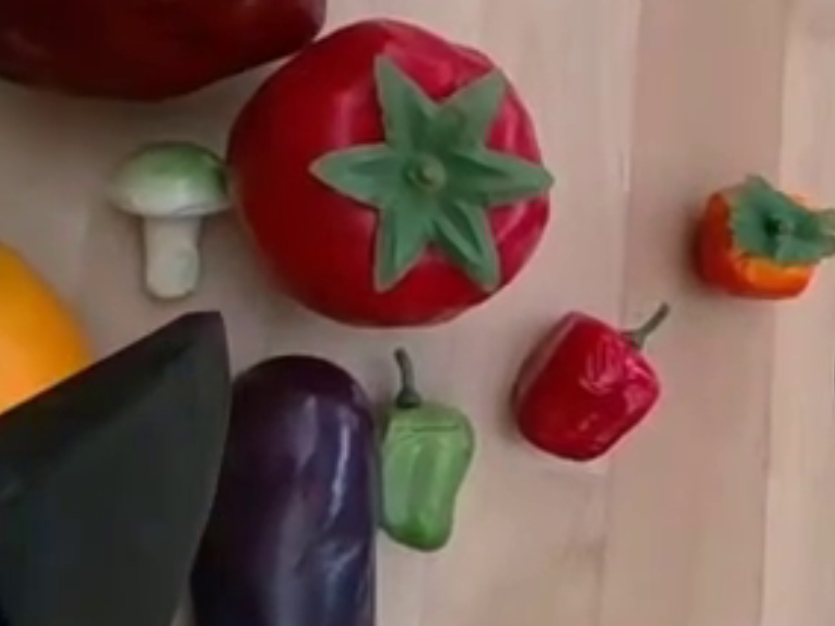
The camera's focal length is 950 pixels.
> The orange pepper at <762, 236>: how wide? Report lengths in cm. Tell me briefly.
Looks like 3.2 centimeters.
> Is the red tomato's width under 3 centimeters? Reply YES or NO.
NO
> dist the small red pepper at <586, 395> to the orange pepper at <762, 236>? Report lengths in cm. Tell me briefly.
About 6.5 centimeters apart.
